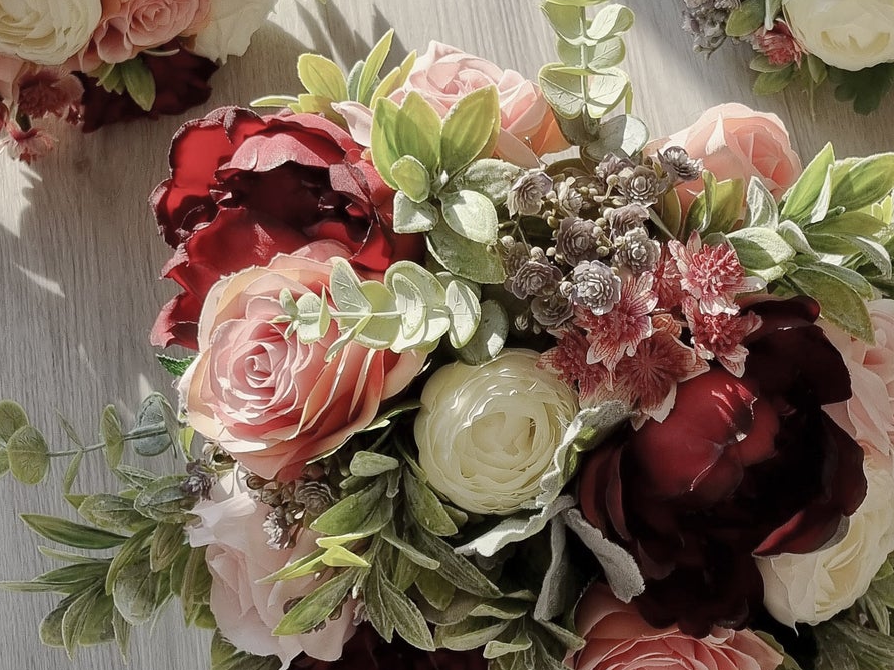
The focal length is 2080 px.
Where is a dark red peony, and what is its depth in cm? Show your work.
Pixel: (730, 475)
Endpoints: (638, 608), (828, 341)
Apparent size = √((828 - 638)² + (608 - 341)²) = 328 px
Real size ≈ 11.6 cm
Depth = focal length × real size / apparent size = 2080 × 11.6 / 328 = 73.6 cm
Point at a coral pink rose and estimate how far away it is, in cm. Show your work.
Pixel: (281, 369)
Endpoints: (234, 274), (323, 452)
Apparent size = √((323 - 234)² + (452 - 274)²) = 199 px
Real size ≈ 7.2 cm
Depth = focal length × real size / apparent size = 2080 × 7.2 / 199 = 75.3 cm
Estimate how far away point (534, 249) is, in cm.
75.6
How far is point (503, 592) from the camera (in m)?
0.781
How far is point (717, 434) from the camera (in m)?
0.717
